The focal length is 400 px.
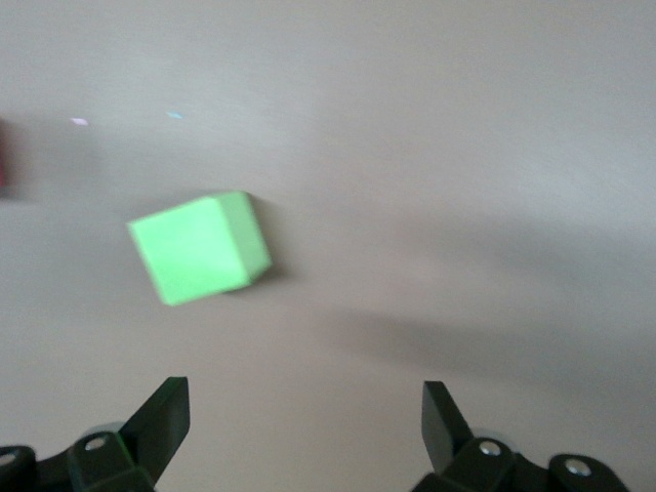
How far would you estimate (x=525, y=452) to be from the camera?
0.326m

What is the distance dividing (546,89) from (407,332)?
20.2 centimetres

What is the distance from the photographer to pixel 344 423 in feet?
1.094

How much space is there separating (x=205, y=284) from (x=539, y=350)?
10.07 inches

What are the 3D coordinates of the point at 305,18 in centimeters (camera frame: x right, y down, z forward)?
(-1.8, -16.3, 27.7)

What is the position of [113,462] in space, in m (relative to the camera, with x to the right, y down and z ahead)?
(-0.053, 0.052, 0.097)

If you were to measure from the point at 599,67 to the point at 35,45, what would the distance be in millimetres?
405

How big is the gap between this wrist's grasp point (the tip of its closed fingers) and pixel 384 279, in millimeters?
157

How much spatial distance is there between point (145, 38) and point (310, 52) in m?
0.122

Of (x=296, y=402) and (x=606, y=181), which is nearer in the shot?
(x=606, y=181)

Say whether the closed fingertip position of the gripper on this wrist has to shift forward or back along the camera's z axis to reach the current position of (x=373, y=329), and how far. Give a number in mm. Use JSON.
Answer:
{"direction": "forward", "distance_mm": 151}

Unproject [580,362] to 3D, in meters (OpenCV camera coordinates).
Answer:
(0.195, 0.087, 0.307)

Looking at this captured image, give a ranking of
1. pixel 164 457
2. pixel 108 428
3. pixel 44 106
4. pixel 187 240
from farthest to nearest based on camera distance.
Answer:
1. pixel 108 428
2. pixel 44 106
3. pixel 187 240
4. pixel 164 457

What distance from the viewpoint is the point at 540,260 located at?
295 mm

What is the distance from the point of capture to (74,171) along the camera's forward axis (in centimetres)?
31.1

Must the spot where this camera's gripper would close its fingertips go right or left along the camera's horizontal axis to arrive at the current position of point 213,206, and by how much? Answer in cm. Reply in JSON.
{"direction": "left", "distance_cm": 6.3}

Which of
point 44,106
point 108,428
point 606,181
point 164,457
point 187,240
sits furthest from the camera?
point 108,428

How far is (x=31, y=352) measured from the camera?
0.345 meters

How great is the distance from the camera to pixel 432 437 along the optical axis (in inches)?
5.33

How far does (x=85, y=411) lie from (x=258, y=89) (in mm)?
317

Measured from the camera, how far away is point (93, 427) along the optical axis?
1.138 feet

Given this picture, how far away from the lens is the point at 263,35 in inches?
11.08

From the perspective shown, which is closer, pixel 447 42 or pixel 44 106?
pixel 447 42

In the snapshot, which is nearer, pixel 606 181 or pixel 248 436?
pixel 606 181

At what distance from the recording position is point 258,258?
0.293 metres

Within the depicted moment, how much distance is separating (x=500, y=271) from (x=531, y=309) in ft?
0.128

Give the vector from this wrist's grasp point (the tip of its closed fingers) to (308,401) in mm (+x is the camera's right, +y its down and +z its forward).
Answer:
(-9, 64, 168)
